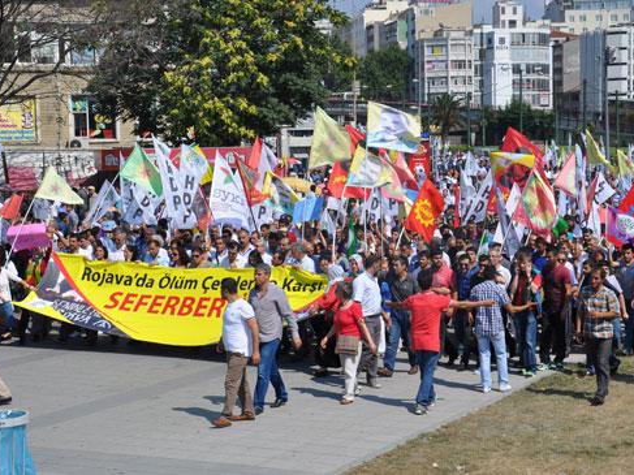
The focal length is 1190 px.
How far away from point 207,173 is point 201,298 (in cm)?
639

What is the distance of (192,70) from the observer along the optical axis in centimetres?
3971

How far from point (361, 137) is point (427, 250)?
21.2ft

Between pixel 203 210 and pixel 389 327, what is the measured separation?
5.73 m

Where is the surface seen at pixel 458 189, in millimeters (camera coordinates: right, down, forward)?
(3499, -1188, 29394)

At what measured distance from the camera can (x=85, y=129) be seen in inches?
2240

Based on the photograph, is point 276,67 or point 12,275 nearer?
point 12,275

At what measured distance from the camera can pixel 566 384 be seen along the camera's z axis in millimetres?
13760

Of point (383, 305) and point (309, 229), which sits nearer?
point (383, 305)

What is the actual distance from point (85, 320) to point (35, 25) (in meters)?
19.4

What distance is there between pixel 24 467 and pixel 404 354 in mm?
8084

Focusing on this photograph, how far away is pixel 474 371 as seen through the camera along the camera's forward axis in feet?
48.3

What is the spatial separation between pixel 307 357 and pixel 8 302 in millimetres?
3867

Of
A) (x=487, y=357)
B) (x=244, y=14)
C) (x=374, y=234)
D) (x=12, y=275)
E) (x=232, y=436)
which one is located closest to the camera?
(x=232, y=436)

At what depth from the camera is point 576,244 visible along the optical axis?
661 inches

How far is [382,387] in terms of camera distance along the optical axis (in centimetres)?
1366

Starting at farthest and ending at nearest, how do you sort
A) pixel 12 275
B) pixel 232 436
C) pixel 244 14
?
pixel 244 14, pixel 12 275, pixel 232 436

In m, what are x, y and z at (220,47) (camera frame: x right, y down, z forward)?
(-3.18, -6.28, 39.48)

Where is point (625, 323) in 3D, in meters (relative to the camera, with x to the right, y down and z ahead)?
(4.00, 1.11, 15.41)

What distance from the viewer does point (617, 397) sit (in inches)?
514

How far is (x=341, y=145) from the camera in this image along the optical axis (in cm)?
1776

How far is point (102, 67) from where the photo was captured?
34177 millimetres

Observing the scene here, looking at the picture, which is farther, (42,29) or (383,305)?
(42,29)
